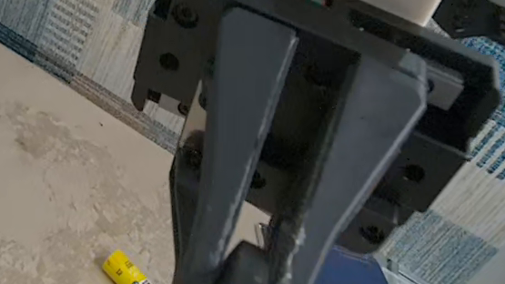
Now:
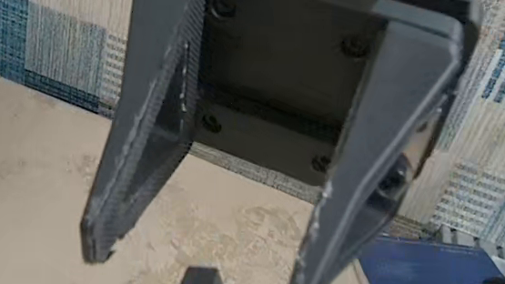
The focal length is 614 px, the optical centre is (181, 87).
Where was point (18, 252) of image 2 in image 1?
out of view
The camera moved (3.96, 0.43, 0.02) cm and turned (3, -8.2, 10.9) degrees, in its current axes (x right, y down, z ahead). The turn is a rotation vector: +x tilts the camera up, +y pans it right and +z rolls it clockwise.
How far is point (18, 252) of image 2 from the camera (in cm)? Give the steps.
Match in image 1: out of view, so can't triangulate
Depth by eye ≈ 64.1 cm
